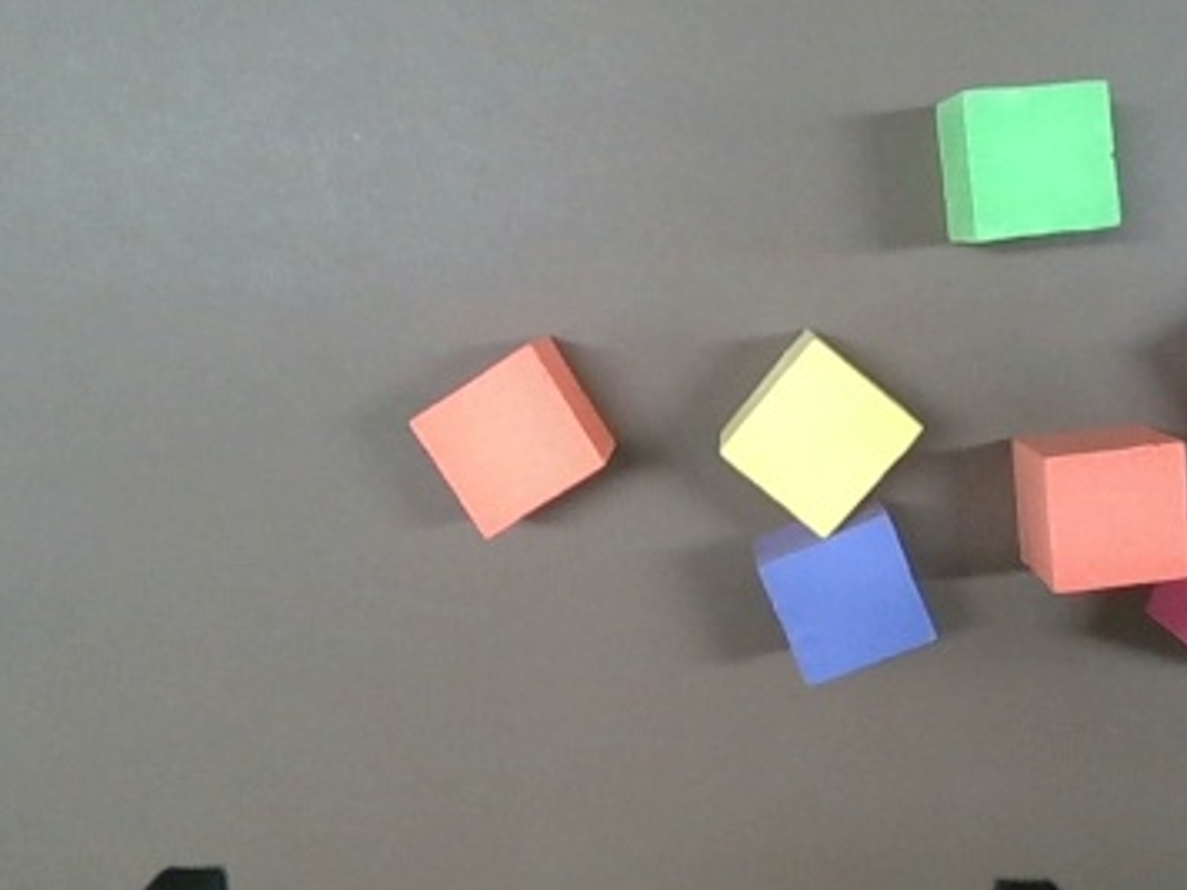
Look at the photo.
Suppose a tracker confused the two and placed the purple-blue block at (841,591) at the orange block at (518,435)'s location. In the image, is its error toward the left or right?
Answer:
Left.
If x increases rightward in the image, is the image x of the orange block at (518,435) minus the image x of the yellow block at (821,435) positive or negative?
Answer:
Negative.
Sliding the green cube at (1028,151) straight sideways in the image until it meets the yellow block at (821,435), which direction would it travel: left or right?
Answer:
Left.
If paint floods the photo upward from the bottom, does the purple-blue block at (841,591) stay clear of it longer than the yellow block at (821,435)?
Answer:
No.
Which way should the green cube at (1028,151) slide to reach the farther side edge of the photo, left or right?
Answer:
Left.
